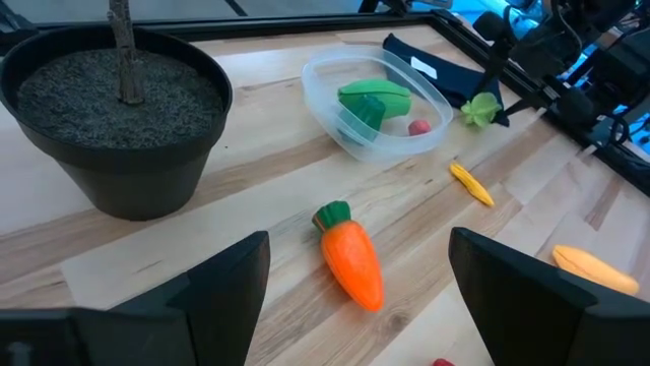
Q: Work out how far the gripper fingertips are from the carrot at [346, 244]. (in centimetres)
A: The distance from the fingertips to the carrot at [346, 244] is 15.2 cm.
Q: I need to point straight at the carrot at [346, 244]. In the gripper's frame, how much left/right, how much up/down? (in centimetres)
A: In the gripper's own frame, pointing the fingers straight at the carrot at [346, 244] calls for a shift of 0.4 cm to the right and 7.6 cm down.
